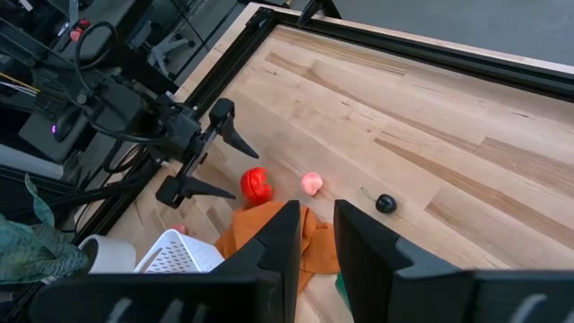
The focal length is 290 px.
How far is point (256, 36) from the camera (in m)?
0.680
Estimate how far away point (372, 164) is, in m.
0.401
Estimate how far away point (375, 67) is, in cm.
47.4
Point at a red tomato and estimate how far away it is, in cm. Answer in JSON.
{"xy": [256, 188], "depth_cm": 44.0}
